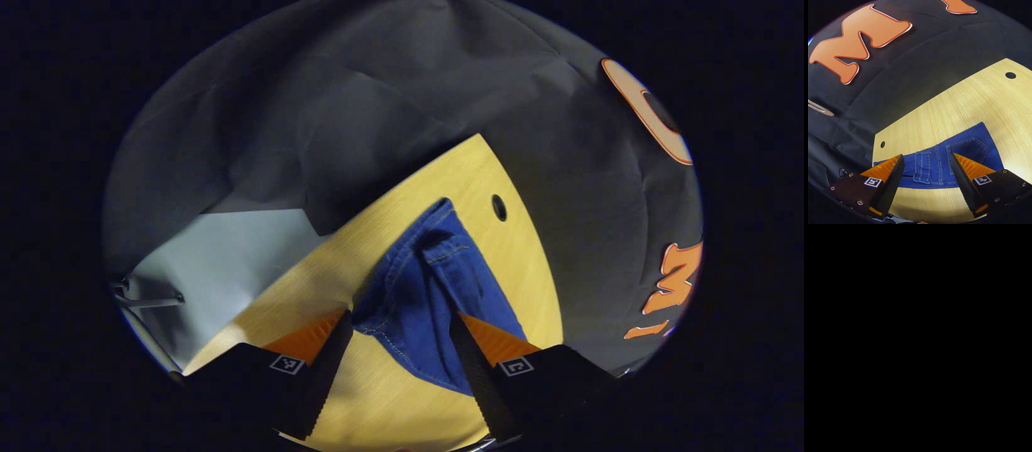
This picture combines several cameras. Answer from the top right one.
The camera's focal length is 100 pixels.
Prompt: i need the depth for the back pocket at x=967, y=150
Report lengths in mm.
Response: 255 mm

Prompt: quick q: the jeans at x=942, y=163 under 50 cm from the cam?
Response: yes

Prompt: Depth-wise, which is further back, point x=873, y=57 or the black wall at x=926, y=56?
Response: the black wall at x=926, y=56

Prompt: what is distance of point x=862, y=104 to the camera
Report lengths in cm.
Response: 43.8 cm

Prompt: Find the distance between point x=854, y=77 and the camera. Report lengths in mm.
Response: 298 mm

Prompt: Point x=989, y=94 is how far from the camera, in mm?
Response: 323 mm

